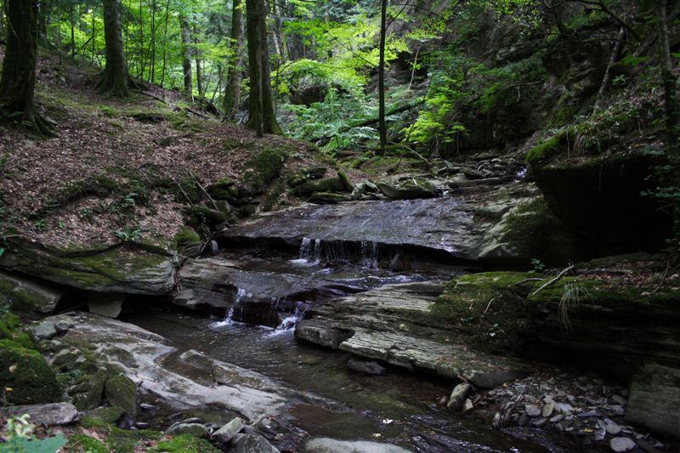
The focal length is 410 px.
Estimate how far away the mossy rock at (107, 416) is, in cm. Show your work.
Edges: (85, 415), (123, 415)
True size ~ 37.8 cm
Apparent size = 123 - 85 = 38 px
Distance from the camera = focal length * true size / apparent size = 410 * 37.8 / 38 = 407.8 cm
